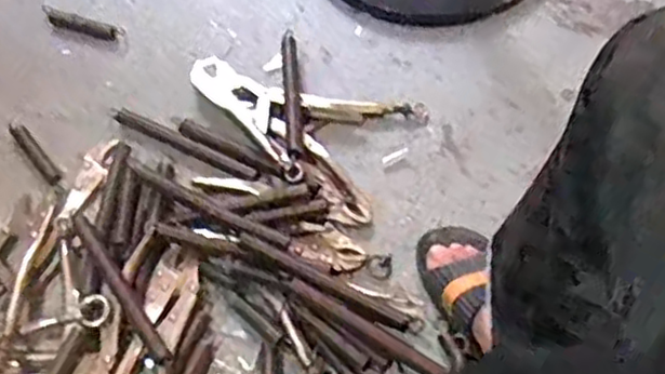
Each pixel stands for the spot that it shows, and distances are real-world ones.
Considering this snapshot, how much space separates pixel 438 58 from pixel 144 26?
0.398 meters

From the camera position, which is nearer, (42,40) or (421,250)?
(421,250)

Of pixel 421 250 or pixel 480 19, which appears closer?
pixel 421 250

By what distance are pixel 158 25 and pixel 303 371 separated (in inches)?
20.56

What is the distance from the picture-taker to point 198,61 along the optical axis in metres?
1.015

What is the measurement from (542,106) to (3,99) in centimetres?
68.8

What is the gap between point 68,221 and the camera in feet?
2.889

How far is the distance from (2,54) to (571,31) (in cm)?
76.1

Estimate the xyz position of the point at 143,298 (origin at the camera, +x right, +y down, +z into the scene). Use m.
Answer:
(-0.204, 0.121, 0.822)

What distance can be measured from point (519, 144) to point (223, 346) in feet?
1.419

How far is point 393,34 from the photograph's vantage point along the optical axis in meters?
1.051

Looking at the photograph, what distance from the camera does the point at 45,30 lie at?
104.5cm

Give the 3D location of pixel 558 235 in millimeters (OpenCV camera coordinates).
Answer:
(161, 35, 562)

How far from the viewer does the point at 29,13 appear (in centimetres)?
106.1

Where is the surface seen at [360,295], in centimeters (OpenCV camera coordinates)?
(3.1, 12.0, 85.6)

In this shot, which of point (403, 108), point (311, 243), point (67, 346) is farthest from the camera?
point (403, 108)

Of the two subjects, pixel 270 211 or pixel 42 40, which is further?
pixel 42 40

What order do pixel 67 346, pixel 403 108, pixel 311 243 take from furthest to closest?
pixel 403 108 → pixel 311 243 → pixel 67 346

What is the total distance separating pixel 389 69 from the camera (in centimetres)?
101.6

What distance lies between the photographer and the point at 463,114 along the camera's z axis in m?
0.980

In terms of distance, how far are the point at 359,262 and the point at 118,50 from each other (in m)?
0.446

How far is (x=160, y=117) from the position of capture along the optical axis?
976 millimetres

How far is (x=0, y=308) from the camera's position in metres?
0.839
